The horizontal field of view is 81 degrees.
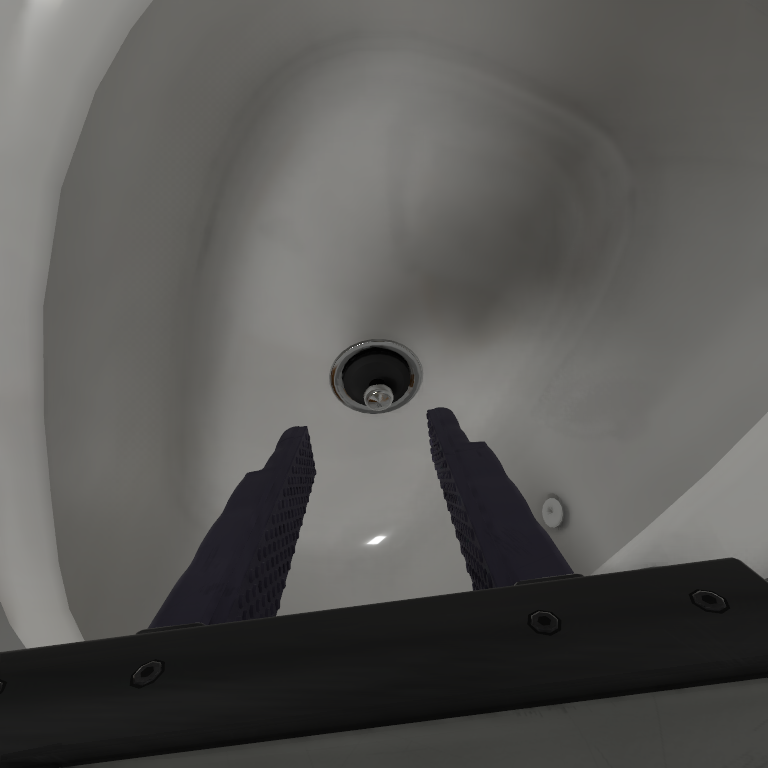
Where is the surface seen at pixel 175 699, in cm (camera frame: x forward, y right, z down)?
(6.1, -2.8, 4.3)

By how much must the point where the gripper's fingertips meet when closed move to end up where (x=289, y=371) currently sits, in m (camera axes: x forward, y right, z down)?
(0.106, -0.060, -0.035)

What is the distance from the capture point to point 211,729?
2.21 inches

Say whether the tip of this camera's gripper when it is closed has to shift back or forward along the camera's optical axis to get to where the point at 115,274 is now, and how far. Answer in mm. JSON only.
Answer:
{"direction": "back", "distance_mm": 41}

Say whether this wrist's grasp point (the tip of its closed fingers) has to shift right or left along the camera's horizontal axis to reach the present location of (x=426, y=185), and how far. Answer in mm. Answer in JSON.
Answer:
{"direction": "right", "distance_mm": 29}

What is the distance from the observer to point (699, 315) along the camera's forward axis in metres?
0.206

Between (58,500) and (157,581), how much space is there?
0.564 ft

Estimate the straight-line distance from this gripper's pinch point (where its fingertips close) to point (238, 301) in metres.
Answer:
0.129

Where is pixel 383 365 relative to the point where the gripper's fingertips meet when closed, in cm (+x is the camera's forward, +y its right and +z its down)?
(10.1, 0.6, -3.9)

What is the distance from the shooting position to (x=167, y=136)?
0.494 feet

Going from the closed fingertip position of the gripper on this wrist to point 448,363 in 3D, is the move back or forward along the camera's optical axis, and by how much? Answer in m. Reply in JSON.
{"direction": "forward", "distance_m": 0.112}

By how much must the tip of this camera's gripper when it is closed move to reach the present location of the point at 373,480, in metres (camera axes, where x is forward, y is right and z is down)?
(0.183, -0.003, 0.057)

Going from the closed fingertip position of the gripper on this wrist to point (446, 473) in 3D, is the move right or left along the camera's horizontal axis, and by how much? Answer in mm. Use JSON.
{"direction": "right", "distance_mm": 27}

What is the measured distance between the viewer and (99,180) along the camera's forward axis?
0.124 m

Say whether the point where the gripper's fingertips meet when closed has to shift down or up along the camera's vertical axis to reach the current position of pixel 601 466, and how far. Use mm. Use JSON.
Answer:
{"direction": "down", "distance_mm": 20}

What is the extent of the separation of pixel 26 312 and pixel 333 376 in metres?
0.203

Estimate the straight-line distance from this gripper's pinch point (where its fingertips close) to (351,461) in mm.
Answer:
173

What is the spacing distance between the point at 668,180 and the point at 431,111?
0.371 feet

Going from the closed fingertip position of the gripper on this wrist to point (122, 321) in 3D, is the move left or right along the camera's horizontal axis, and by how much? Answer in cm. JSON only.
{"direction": "left", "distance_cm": 10.4}

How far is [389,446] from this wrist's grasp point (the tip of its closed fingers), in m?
0.163
